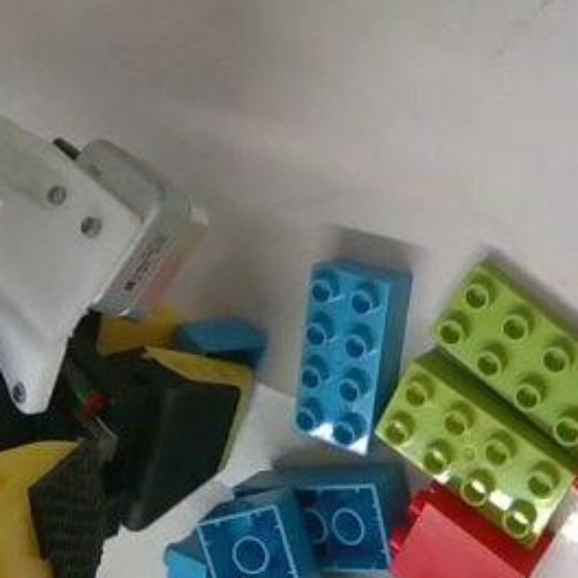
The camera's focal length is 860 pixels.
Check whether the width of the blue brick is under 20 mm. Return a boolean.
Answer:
false
